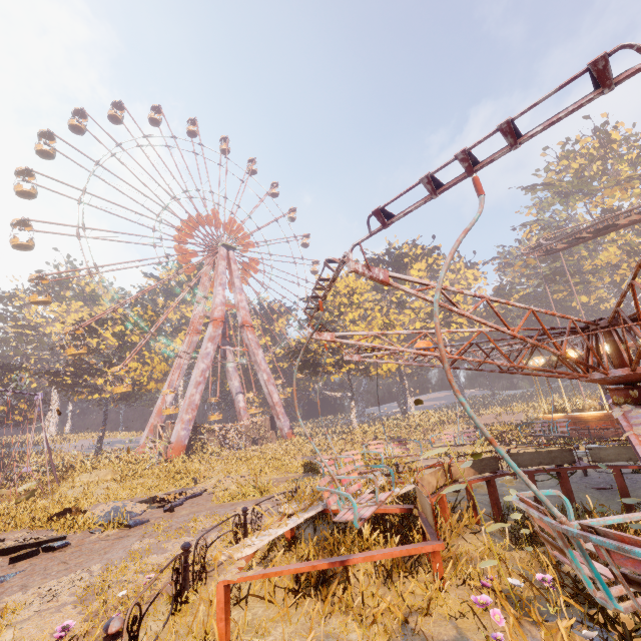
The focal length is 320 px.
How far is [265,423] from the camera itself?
41594 millimetres

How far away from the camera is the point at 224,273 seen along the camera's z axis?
4259cm

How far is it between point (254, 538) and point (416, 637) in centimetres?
238

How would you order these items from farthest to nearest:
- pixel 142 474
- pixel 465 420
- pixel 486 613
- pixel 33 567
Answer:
1. pixel 465 420
2. pixel 142 474
3. pixel 33 567
4. pixel 486 613

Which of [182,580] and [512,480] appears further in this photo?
[512,480]

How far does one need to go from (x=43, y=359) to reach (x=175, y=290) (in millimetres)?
28860

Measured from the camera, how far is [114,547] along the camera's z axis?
816 centimetres

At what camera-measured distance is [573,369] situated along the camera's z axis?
226 inches

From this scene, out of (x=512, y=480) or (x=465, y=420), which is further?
(x=465, y=420)

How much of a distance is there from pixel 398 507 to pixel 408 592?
5.84 feet

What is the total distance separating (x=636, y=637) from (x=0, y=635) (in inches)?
280

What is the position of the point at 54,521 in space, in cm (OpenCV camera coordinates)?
(-949, 717, 1144)

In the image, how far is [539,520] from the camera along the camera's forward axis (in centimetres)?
201

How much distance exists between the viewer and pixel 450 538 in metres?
5.74

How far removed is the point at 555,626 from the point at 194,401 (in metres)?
33.8

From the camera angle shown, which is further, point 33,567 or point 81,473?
point 81,473

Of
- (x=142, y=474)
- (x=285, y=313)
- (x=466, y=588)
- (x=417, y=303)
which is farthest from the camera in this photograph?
(x=285, y=313)

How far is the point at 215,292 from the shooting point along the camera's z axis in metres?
40.6

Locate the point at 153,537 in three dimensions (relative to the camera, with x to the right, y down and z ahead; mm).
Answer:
(-4045, 5259, 7773)

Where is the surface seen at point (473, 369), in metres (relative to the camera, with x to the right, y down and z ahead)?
(3.00, 0.95, 6.29)

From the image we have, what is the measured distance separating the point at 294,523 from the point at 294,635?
1.71m

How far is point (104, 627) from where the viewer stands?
9.26ft

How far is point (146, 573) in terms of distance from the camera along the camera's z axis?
18.5 feet
